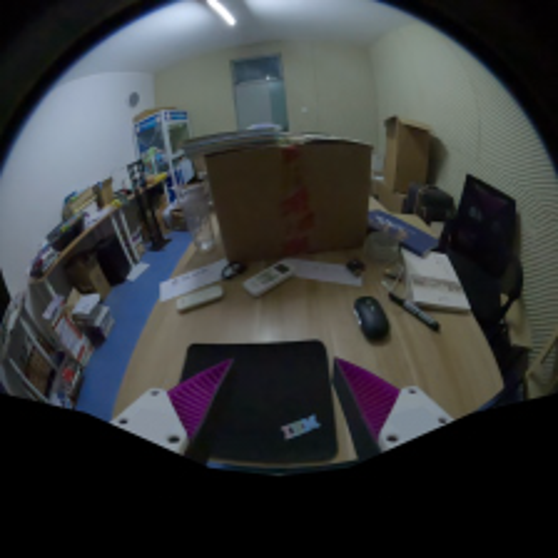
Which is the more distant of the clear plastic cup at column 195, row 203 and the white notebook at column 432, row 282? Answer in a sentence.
Looking at the clear plastic cup at column 195, row 203 and the white notebook at column 432, row 282, the one further back is the clear plastic cup.
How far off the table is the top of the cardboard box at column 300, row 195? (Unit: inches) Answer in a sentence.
Measured up from the table, the highest point of the cardboard box at column 300, row 195 is at 11.6 inches.
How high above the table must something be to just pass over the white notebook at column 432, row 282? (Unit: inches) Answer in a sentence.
The top of the white notebook at column 432, row 282 is 0.8 inches above the table.
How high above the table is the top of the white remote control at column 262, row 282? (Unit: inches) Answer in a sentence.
The top of the white remote control at column 262, row 282 is 0.7 inches above the table.
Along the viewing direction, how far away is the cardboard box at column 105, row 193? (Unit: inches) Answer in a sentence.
The cardboard box at column 105, row 193 lies at roughly 67.6 inches from the camera.
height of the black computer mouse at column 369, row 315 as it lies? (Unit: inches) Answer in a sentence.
As it sits, the black computer mouse at column 369, row 315 is 1.4 inches tall.
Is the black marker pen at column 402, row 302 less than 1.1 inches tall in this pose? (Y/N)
Y
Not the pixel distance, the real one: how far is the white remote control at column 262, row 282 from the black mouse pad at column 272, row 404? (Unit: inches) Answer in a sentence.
In the real scene, the white remote control at column 262, row 282 and the black mouse pad at column 272, row 404 are separated by 11.1 inches, point to point.
